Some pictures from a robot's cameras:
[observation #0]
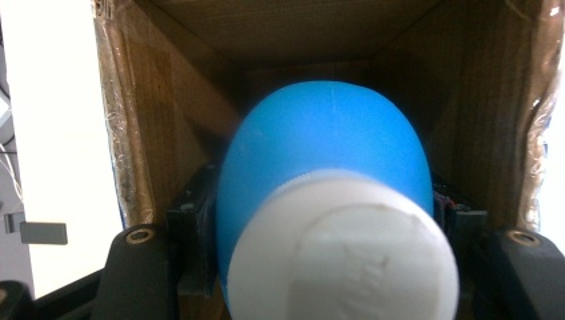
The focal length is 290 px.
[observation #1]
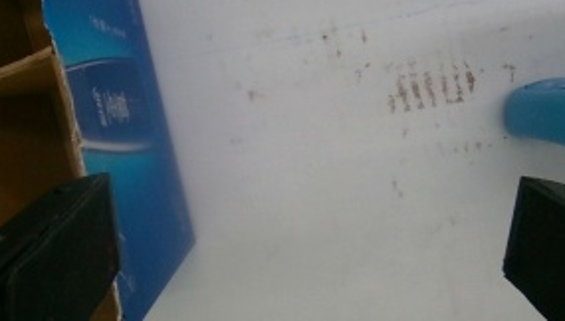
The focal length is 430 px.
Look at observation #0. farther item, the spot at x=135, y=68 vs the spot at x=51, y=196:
The spot at x=51, y=196
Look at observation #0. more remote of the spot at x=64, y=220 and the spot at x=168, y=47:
The spot at x=64, y=220
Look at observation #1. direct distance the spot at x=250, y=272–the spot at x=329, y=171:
12cm
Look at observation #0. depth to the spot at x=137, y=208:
7cm
